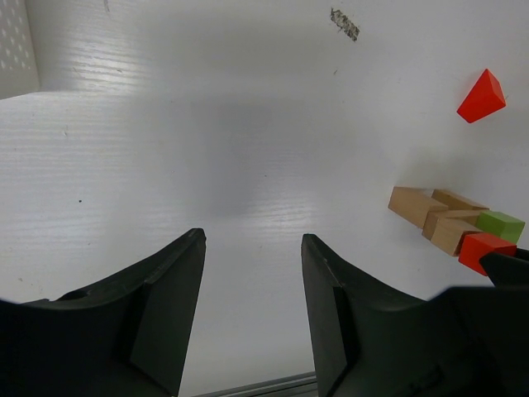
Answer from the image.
Input: In a horizontally flipped copy of this photo, is the long tan wooden block @ x=410, y=203 to the right or left of the lime green block @ x=497, y=223?
Output: right
Input: Suppose the planner flips the frame vertically. Which side, left or right, holds the long tan wooden block @ x=410, y=203?
Output: right
Input: If grasping right here misses the lime green block @ x=497, y=223, was the gripper too far to the right or left in the camera view?
Output: left
